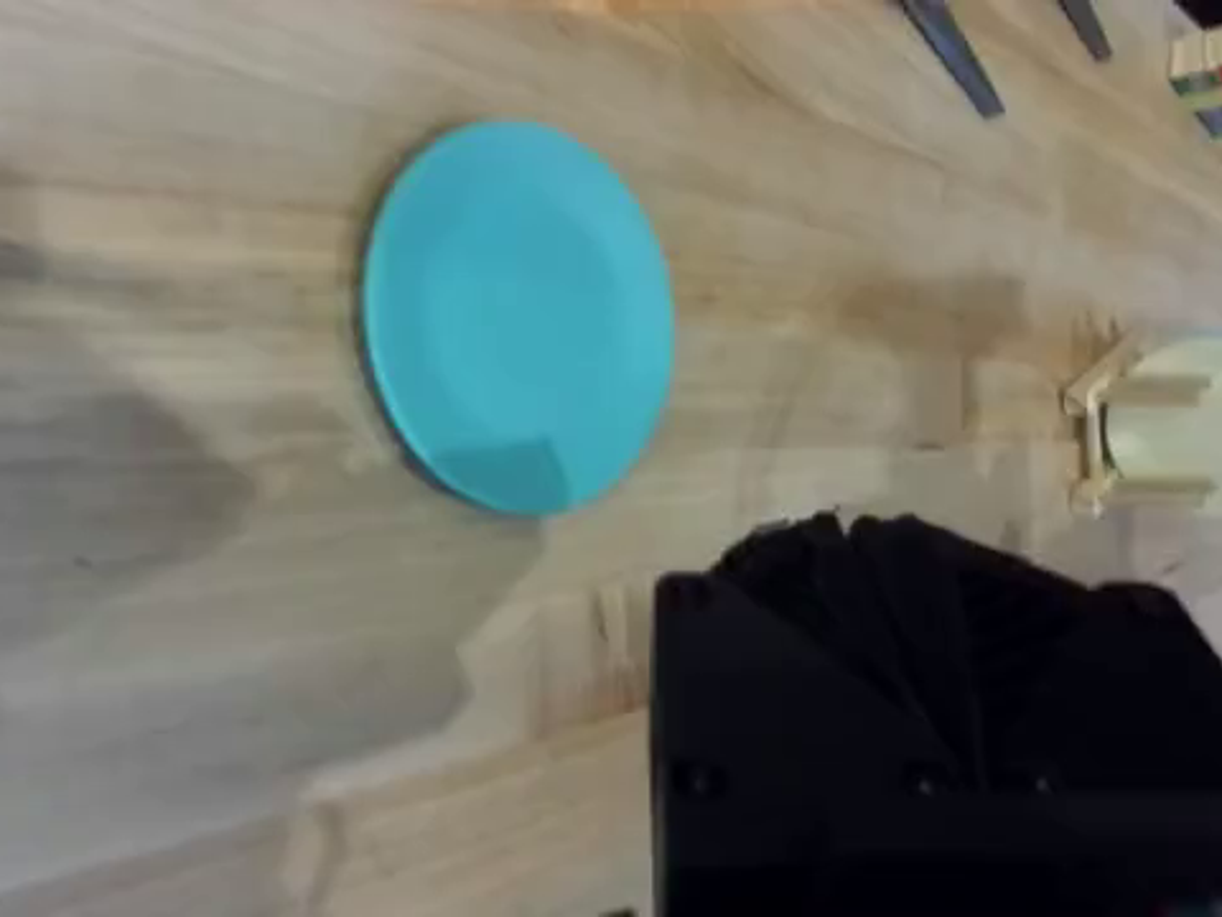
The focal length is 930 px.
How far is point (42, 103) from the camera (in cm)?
19.6
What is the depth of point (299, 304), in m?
0.237
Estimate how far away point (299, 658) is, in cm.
24.2
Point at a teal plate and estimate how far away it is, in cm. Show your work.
Location: (518, 301)
Endpoints: (516, 123), (516, 513)
Size in the image = 513 − 123 = 390 px
Actual size ≈ 11.5 cm
Depth = focal length × actual size / size in the image = 930 × 11.5 / 390 = 27.4 cm
